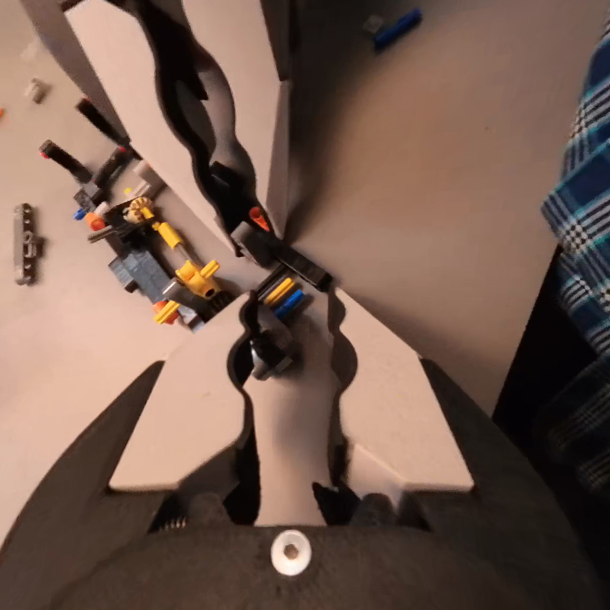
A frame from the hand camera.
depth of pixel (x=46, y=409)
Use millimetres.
179 millimetres.

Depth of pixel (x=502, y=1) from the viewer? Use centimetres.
16.7 centimetres.

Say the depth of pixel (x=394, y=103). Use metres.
0.169 metres.

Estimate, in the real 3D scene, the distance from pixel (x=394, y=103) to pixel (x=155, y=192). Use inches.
5.4 inches.

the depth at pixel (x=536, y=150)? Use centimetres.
14.8 centimetres.

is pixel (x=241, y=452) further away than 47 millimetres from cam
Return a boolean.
True

